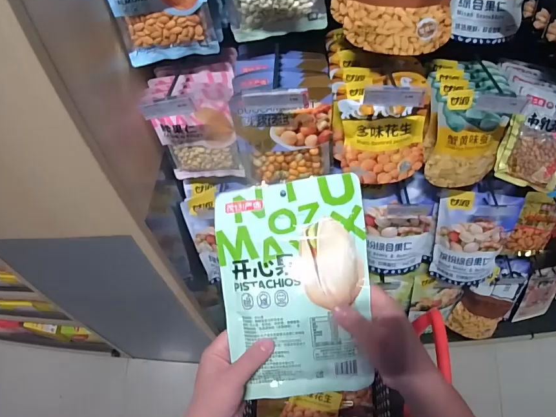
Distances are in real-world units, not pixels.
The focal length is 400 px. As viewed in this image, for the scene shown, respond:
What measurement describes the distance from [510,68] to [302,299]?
65.3 centimetres

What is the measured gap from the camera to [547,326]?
1263 mm

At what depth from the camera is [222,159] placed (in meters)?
0.818

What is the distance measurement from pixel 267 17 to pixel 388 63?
0.762 feet

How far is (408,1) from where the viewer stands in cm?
50.9

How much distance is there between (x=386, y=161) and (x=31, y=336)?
1555 millimetres

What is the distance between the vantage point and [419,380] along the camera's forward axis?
0.362 m

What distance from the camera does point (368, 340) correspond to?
38.4cm

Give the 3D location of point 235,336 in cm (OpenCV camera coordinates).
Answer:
(-4.9, 14.5, 42.9)

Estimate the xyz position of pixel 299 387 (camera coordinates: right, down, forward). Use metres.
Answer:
(0.025, 0.204, 0.419)

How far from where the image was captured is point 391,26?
54.6 centimetres

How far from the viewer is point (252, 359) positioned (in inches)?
15.98

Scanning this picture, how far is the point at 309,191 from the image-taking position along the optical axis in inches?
17.08

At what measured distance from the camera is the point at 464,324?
1239 millimetres

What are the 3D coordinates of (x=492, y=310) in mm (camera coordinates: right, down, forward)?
(704, 321, 1128)

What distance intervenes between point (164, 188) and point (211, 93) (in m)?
0.326

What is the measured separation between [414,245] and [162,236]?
0.657 metres
